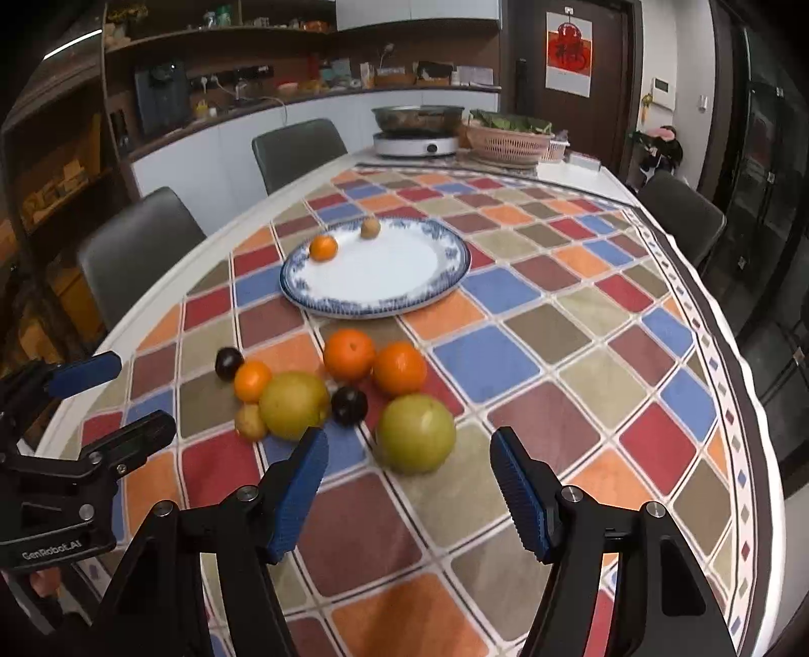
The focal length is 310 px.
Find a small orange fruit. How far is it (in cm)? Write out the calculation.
Position in the image: (400, 368)
Endpoints: (373, 373), (425, 363)
Apparent size = √((425 - 373)² + (373 - 363)²) = 53 px
Actual size ≈ 3.7 cm
Depth = focal length · actual size / apparent size = 310 · 3.7 / 53 = 21.6 cm
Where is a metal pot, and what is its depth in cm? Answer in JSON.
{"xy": [405, 119], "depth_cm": 64.8}
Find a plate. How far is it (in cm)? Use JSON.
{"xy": [394, 272], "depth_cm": 33.5}
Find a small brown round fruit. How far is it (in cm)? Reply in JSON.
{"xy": [369, 229], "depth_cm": 38.2}
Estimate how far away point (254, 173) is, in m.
1.015
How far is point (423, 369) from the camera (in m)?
0.216
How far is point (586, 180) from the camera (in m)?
0.666
